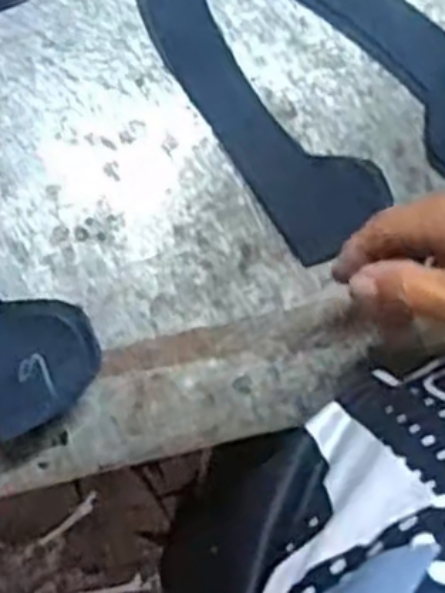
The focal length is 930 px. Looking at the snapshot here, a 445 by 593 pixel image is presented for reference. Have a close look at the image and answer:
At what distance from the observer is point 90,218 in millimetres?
526

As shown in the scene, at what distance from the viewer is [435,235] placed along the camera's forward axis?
0.429m

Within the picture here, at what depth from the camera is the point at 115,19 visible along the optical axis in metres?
0.538

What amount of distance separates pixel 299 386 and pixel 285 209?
97mm

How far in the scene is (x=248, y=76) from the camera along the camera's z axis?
1.761ft

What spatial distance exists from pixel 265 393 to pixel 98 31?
0.751 ft

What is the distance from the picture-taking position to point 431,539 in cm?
33.1

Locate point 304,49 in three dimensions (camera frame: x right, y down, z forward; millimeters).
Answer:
(49, -146, 540)

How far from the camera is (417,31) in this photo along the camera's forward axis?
53.5 centimetres

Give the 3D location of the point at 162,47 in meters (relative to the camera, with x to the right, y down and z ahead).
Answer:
(-0.035, -0.147, 0.538)

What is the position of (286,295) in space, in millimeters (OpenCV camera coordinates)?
(35, -2, 526)

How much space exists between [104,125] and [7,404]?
165 millimetres

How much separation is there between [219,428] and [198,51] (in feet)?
0.701

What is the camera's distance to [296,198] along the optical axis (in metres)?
0.530

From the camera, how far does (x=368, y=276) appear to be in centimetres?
44.9

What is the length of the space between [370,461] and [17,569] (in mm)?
1060

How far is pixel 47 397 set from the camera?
0.488m

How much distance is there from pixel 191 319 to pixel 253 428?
67 mm
